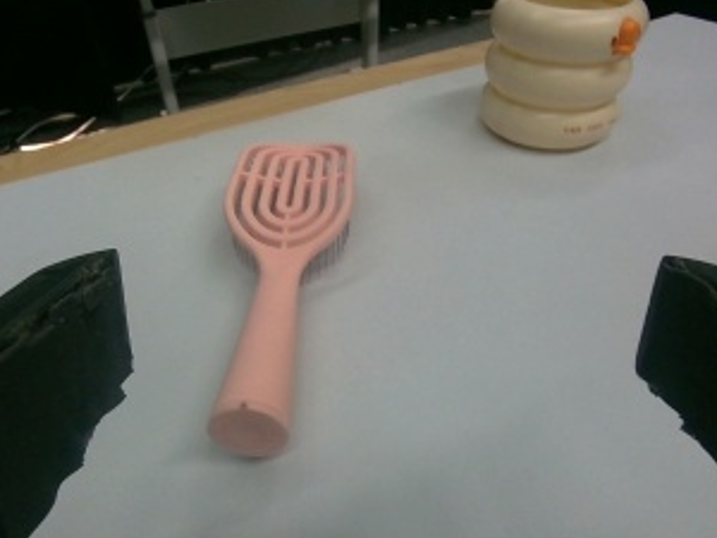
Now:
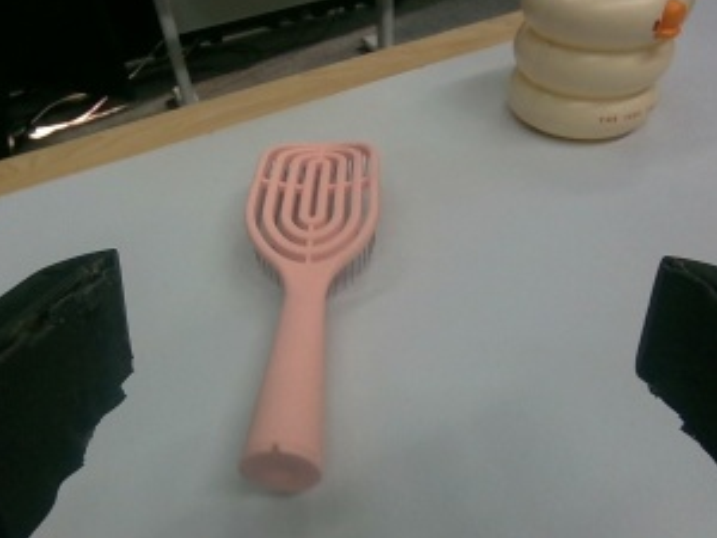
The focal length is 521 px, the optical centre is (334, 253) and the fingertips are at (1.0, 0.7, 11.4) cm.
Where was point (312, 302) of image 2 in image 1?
[286, 283]
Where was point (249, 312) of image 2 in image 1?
[225, 298]
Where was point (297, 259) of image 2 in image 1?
[273, 245]
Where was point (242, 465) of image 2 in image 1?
[211, 425]
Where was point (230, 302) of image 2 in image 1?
[207, 288]
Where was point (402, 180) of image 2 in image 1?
[378, 181]
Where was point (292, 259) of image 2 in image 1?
[268, 244]
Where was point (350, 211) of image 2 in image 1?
[325, 202]
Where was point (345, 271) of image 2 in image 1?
[319, 258]
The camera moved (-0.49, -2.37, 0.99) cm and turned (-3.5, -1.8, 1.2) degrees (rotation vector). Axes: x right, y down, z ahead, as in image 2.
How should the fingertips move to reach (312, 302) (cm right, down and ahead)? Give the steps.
In image 1: (286, 283)
Lens distortion: small
With the camera's turn undone = (286, 283) rotated by (3.5, 1.8, -1.2) degrees = (303, 252)
Shift in y = 252 - 302 = -50 px
Pixels from centre = 252 - 253 = -1 px
Depth = (focal length · move down - pixels from centre · move ahead) / shift = (521 · (-2.37) - (-1) · 0.99) / (-50) = (-1234.77 - (-0.99)) / (-50) = -1233.78 / (-50) = 24.7 cm
Right of the camera = (x - centre x) · depth / focal length = (312 - 334) · 24.7 / 521 = -1.0 cm
Down from the camera = (y - centre y) · depth / focal length = (302 - 253) · 24.7 / 521 = 2.3 cm
Offset = (right, down, depth) - fingertips = (-1.0, 2.3, 24.7) - (1.0, 0.7, 11.4) = (-2.0, 1.6, 13.3) cm
Is that point where the fingertips would close? no
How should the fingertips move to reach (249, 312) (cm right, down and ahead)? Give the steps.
In image 1: (225, 298)
Lens distortion: small
With the camera's turn undone = (225, 298) rotated by (3.5, 1.8, -1.2) degrees = (243, 268)
Shift in y = 268 - 312 = -44 px
Pixels from centre = 268 - 253 = 15 px
Depth = (focal length · move down - pixels from centre · move ahead) / shift = (521 · (-2.37) - 15 · 0.99) / (-44) = (-1234.77 - 14.85) / (-44) = -1249.62 / (-44) = 28.4 cm
Right of the camera = (x - centre x) · depth / focal length = (249 - 334) · 28.4 / 521 = -4.6 cm
Down from the camera = (y - centre y) · depth / focal length = (312 - 253) · 28.4 / 521 = 3.2 cm
Offset = (right, down, depth) - fingertips = (-4.6, 3.2, 28.4) - (1.0, 0.7, 11.4) = (-5.6, 2.5, 17.0) cm
Is that point where the fingertips would close? no
